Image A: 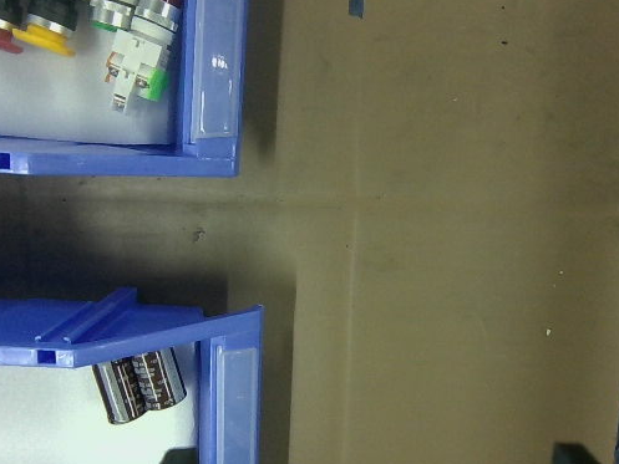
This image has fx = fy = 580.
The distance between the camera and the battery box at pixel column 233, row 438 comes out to 400 mm.
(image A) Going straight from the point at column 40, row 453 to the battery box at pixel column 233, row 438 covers 171 mm.
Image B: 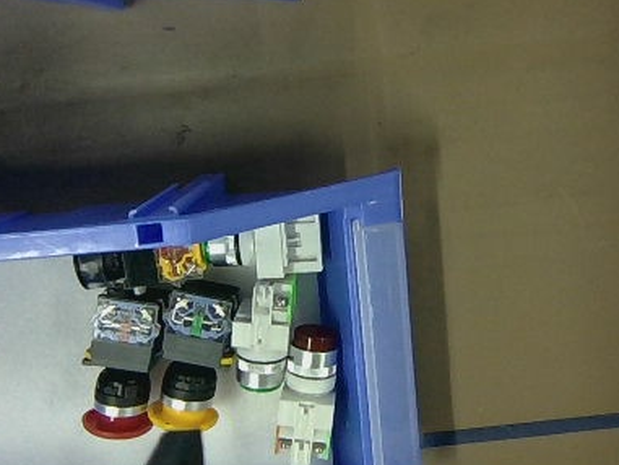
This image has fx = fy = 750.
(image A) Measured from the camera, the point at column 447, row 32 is 417 mm away.
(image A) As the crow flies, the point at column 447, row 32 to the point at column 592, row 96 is 117 mm.
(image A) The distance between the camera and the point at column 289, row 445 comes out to 477 mm.
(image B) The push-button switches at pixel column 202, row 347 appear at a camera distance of 410 mm.
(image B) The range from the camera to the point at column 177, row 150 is 448 mm.
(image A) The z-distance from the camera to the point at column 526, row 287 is 447 mm.
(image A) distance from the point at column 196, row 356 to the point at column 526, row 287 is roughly 261 mm
